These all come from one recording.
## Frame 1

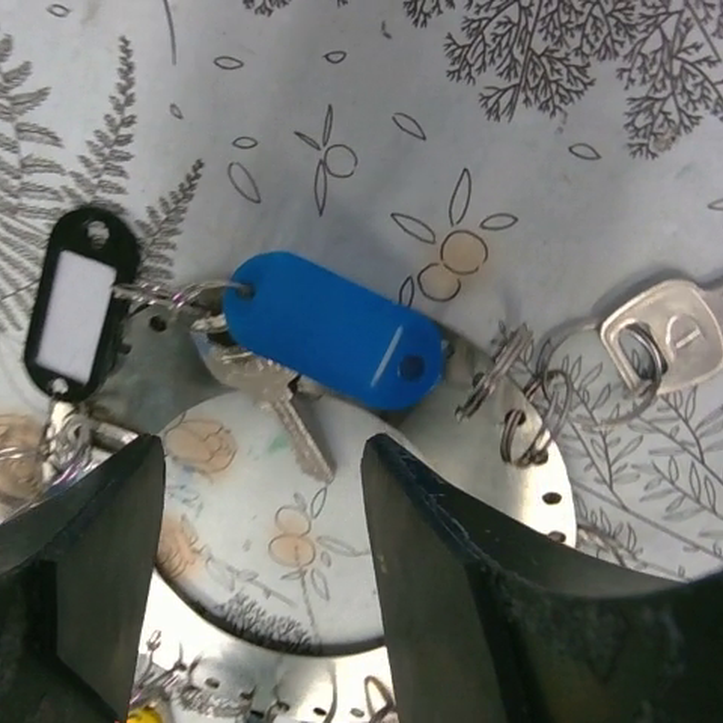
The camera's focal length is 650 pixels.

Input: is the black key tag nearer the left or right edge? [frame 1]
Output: left
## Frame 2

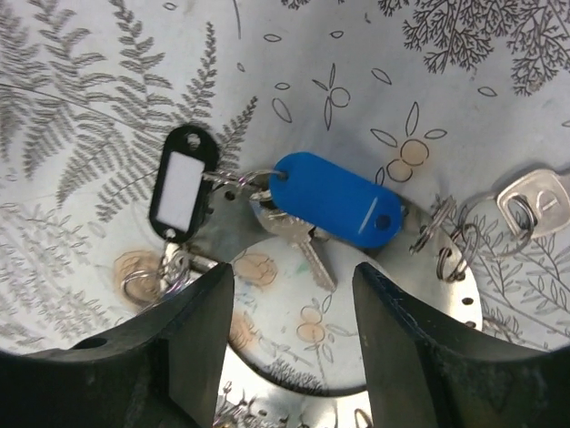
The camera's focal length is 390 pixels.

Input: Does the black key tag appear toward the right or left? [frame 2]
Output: left
